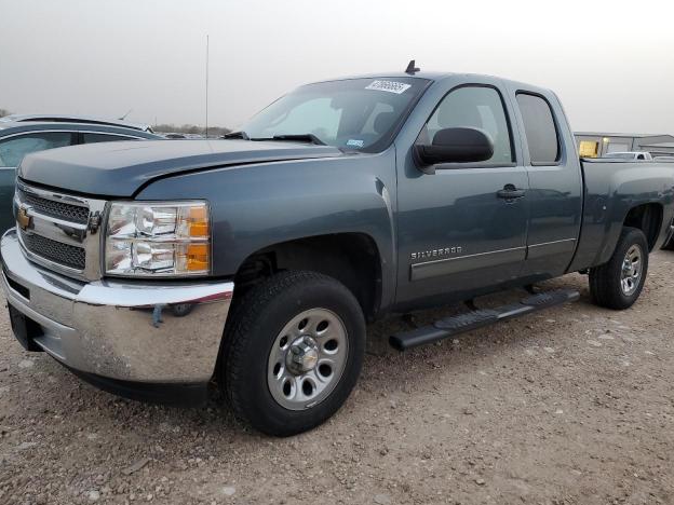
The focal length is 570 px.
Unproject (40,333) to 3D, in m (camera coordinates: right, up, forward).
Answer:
(-1.35, -0.37, 2.60)

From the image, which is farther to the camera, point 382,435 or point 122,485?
point 382,435

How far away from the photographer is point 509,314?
3799 mm

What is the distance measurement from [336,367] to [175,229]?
110cm

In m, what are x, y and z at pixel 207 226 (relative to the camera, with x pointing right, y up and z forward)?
(-0.51, 0.11, 2.27)

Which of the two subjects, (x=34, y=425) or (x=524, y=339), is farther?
(x=524, y=339)

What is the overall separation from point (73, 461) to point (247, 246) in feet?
3.99

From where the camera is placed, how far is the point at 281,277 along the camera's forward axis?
8.62ft

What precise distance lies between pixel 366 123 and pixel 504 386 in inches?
69.5

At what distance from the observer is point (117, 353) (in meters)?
2.23

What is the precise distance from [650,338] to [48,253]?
4.22 metres

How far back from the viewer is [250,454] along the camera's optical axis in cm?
260

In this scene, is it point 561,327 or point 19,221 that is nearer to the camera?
point 19,221

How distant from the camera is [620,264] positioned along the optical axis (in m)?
4.93

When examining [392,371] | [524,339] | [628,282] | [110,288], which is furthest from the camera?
[628,282]

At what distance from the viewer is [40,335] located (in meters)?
2.60

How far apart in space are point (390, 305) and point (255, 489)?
1.21m

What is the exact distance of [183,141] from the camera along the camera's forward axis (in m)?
3.13

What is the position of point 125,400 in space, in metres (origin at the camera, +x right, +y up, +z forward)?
(-1.12, -0.79, 3.04)

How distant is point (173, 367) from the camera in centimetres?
230

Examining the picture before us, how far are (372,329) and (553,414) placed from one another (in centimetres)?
155

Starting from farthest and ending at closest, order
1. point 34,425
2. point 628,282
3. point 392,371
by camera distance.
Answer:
point 628,282, point 392,371, point 34,425

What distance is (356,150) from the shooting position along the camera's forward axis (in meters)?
3.02
